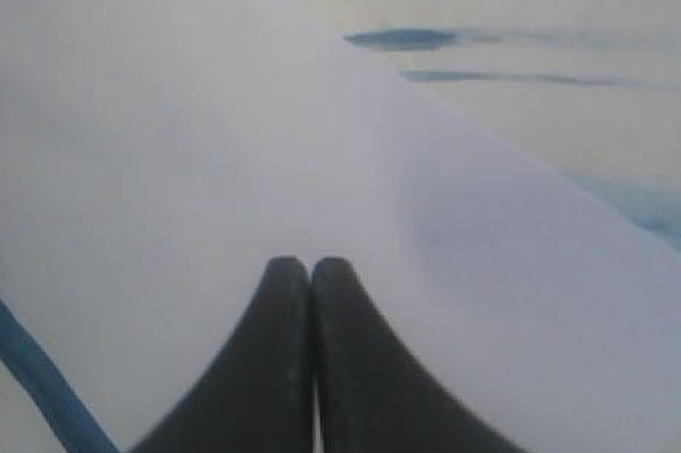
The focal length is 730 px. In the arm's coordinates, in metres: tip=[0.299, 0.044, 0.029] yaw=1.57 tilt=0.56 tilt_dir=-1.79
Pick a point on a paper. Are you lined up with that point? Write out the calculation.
Paper: pixel (109, 128)
Where the gripper would land: (350, 284)
Gap right in the image ~ -0.058 m
Gap up in the image ~ 0.020 m
Image right, in the arm's axes = (cos(yaw), sin(yaw)) = (cos(1.57), sin(1.57)) = (0.001, 1.000)
Image up, in the arm's axes = (-sin(yaw), cos(yaw)) = (-1.000, 0.001)
Move = gap right * image right + gap up * image up = -0.058 * (0.001, 1.000) + 0.020 * (-1.000, 0.001) = (-0.020, -0.058) m
New position = tip + move = (0.299, 0.044) + (-0.020, -0.058) = (0.279, -0.014) m
Distance to move = sqrt((-0.020)**2 + (-0.058)**2) = 0.061 m
Lined up (within 0.02 m)? 0.061 >= 0.02, so no
